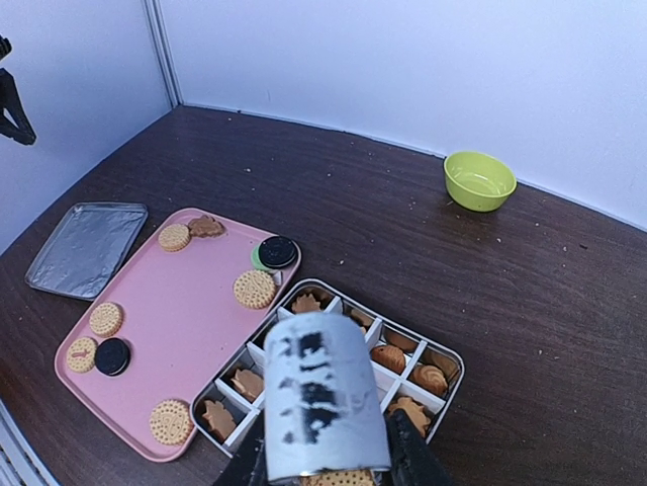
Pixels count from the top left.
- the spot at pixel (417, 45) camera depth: 48.7 centimetres.
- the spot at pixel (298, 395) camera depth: 7.0 centimetres.
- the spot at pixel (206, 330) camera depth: 36.0 centimetres.
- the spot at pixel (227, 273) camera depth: 41.4 centimetres.
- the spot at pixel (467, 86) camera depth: 49.6 centimetres.
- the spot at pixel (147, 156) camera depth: 62.0 centimetres.
